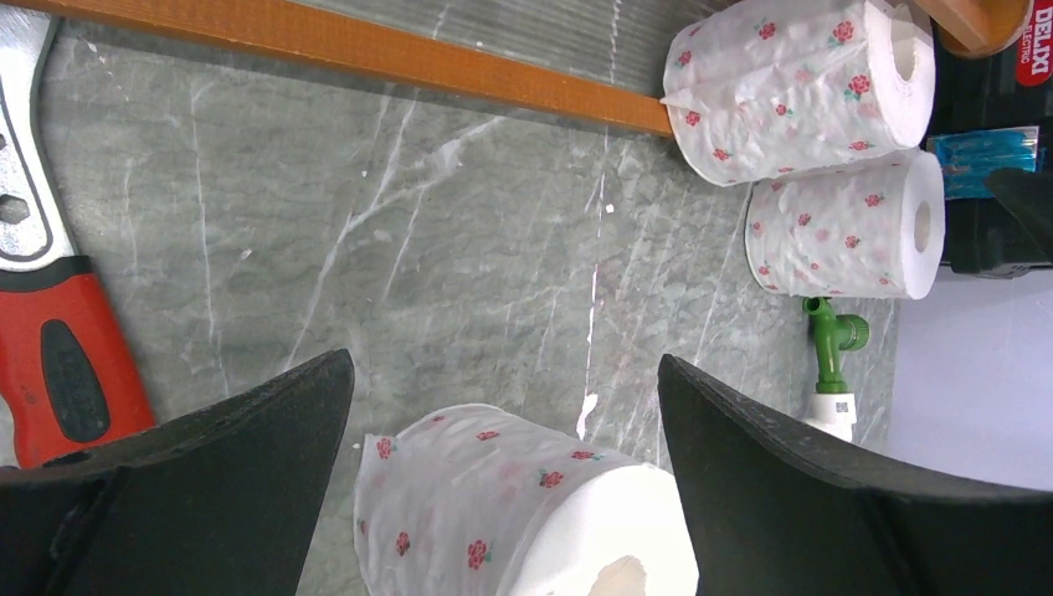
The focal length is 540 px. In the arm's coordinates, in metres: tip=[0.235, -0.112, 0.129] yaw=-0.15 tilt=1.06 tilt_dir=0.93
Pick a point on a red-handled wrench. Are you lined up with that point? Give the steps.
Red-handled wrench: pixel (71, 385)
Where the gripper would land if it went straight down: (339, 335)
Error right in the image ≈ -0.094 m
Error up in the image ≈ -0.012 m
Image right, in the arm's axes = (cos(yaw), sin(yaw)) = (cos(-0.15), sin(-0.15)) = (0.989, -0.149)
Image up, in the arm's axes = (-sin(yaw), cos(yaw)) = (0.149, 0.989)
Move = error right * image right + error up * image up = -0.094 * (0.989, -0.149) + (-0.012) * (0.149, 0.989) = (-0.095, 0.002) m
Goal = tip + move = (0.235, -0.112) + (-0.095, 0.002) = (0.140, -0.110) m
Distance to move = sqrt((-0.095)^2 + 0.002^2) = 0.095 m
Lined up (within 0.02 m)? 0.095 >= 0.02, so no
